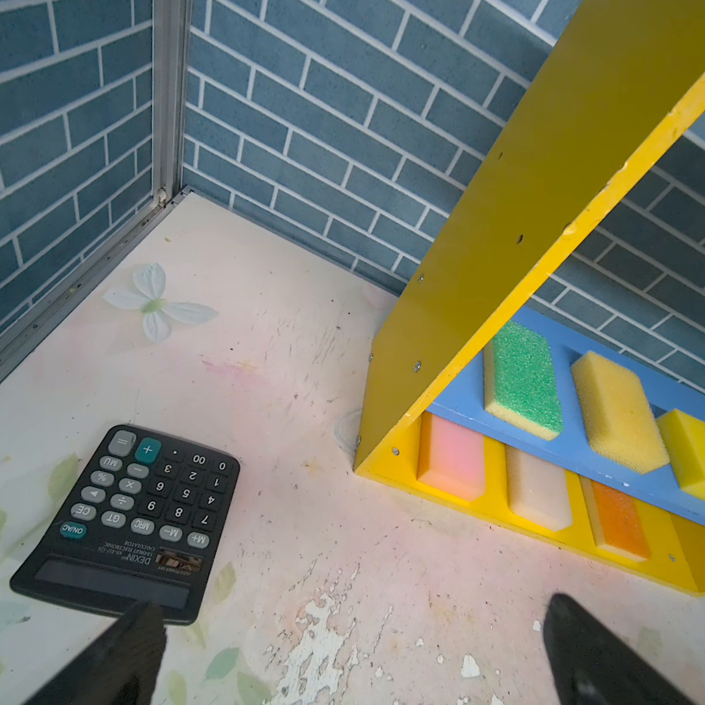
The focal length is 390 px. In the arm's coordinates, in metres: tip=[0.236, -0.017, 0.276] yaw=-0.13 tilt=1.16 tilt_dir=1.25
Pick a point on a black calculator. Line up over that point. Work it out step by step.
Black calculator: at (142, 519)
Going straight down, the gripper lands at: (196, 683)
Error right in the image ≈ -0.065 m
Error up in the image ≈ 0.097 m
Image right, in the arm's axes = (cos(yaw), sin(yaw)) = (cos(-0.13), sin(-0.13)) = (0.992, -0.130)
Image up, in the arm's axes = (-sin(yaw), cos(yaw)) = (0.130, 0.992)
Move = error right * image right + error up * image up = -0.065 * (0.992, -0.130) + 0.097 * (0.130, 0.992) = (-0.052, 0.105) m
Goal = tip + move = (0.236, -0.017) + (-0.052, 0.105) = (0.184, 0.088) m
Length of the move = sqrt((-0.052)^2 + 0.105^2) = 0.117 m
Lined up to begin with (within 0.02 m)? 0.117 >= 0.02, so no
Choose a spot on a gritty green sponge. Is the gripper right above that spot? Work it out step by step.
Gritty green sponge: at (523, 378)
Going straight down, the gripper lands at: (196, 683)
Error right in the image ≈ 0.225 m
Error up in the image ≈ 0.208 m
Image right, in the arm's axes = (cos(yaw), sin(yaw)) = (cos(-0.13), sin(-0.13)) = (0.992, -0.130)
Image up, in the arm's axes = (-sin(yaw), cos(yaw)) = (0.130, 0.992)
Move = error right * image right + error up * image up = 0.225 * (0.992, -0.130) + 0.208 * (0.130, 0.992) = (0.250, 0.177) m
Goal = tip + move = (0.236, -0.017) + (0.250, 0.177) = (0.486, 0.160) m
Length of the move = sqrt(0.250^2 + 0.177^2) = 0.306 m
Lined up (within 0.02 m)? 0.306 >= 0.02, so no
